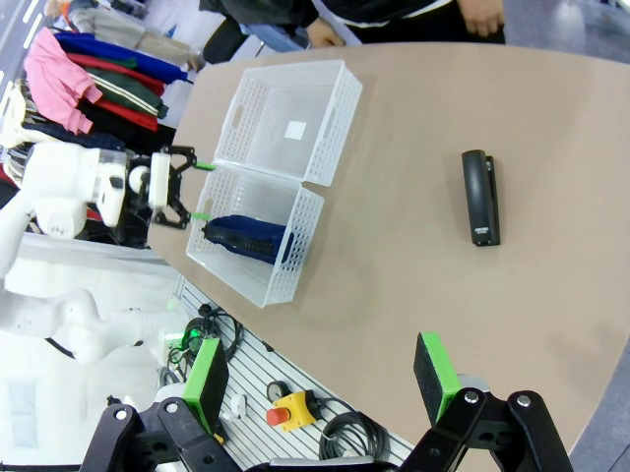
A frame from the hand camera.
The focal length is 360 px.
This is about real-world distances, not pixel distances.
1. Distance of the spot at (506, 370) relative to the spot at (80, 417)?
Approx. 239.6 centimetres.
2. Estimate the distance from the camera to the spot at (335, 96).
Approx. 53.5 centimetres.
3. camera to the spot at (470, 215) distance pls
Approx. 40.7 centimetres.
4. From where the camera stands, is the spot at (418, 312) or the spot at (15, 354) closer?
The spot at (418, 312).
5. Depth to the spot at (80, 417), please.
Approx. 173.2 centimetres.
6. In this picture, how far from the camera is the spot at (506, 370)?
Approx. 38.2 centimetres.
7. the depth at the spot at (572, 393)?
Approx. 32.0 centimetres.
